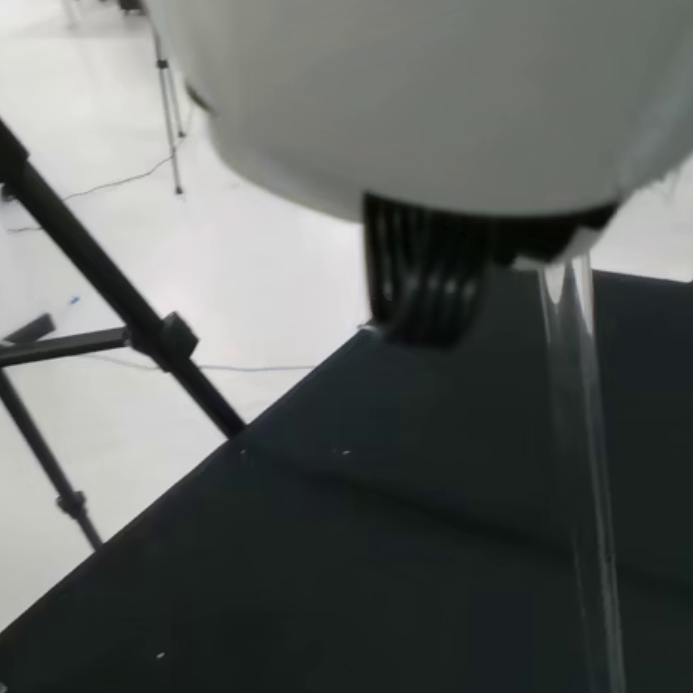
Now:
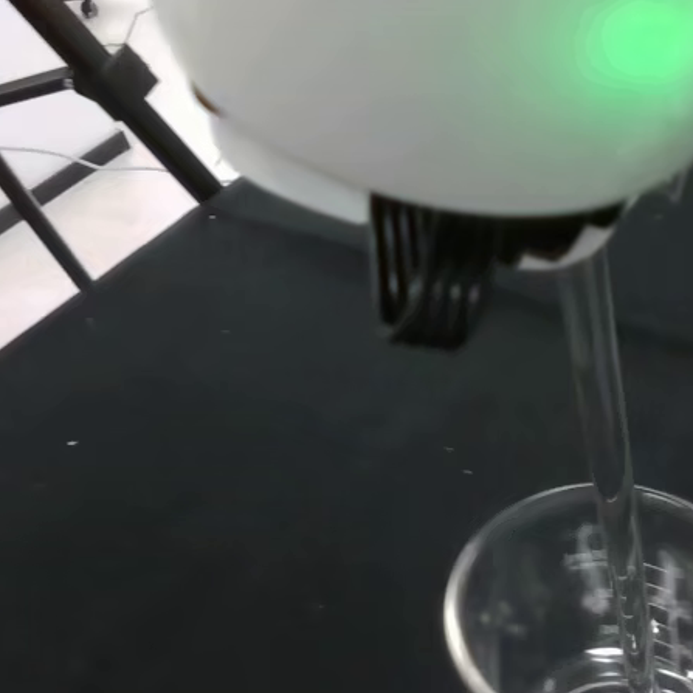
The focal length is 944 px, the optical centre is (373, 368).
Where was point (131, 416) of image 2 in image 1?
[206, 630]
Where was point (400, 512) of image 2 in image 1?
out of view
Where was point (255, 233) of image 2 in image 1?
[283, 467]
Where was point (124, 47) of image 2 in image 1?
[174, 315]
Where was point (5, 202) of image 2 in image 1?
out of view
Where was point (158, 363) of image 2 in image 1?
[221, 583]
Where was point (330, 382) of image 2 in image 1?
[373, 601]
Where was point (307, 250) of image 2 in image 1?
[332, 484]
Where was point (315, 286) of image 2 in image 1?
[345, 516]
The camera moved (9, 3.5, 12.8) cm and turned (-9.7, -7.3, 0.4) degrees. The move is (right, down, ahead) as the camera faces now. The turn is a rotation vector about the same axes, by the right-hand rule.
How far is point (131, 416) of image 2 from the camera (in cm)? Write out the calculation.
Same point in image 1: (206, 630)
Lens distortion: small
Corrected for the turn = (206, 630) rotated by (9.7, 7.3, -0.4) degrees = (333, 462)
Shift in x = 333 - 131 = 202 px
Pixels from centre = 333 - 373 = -40 px
Depth = (focal length * move right - pixels from centre * move ahead) / shift = (944 * 9 - (-40) * 12.8) / 202 = (8496 - (-512)) / 202 = 9008 / 202 = 44.6 cm
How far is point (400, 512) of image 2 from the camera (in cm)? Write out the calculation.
Same point in image 1: out of view, so can't triangulate
Depth by eye ≈ 36.4 cm
